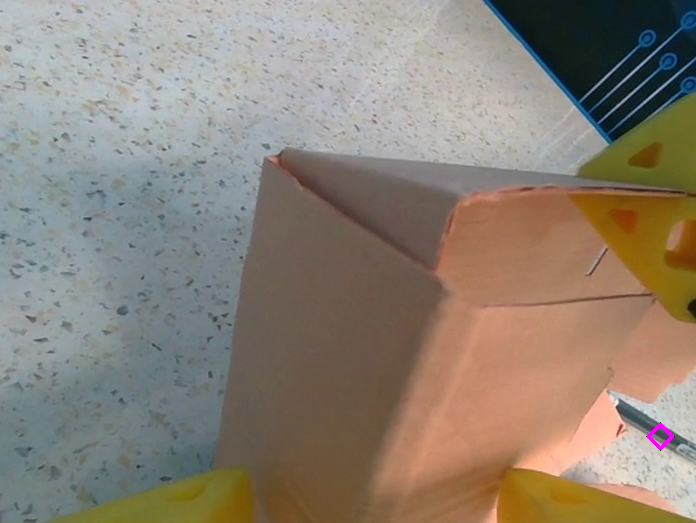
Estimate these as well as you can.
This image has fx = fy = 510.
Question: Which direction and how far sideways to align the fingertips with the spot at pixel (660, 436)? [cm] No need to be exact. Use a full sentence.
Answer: I need to move sideways to line up with the spot at pixel (660, 436), and the move is 16 centimetres right.

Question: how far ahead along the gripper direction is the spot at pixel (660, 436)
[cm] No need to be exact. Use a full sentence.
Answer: Ignoring sideways offset, the spot at pixel (660, 436) is ahead of the fingertips along the gripper's pointing direction by 16 centimetres.

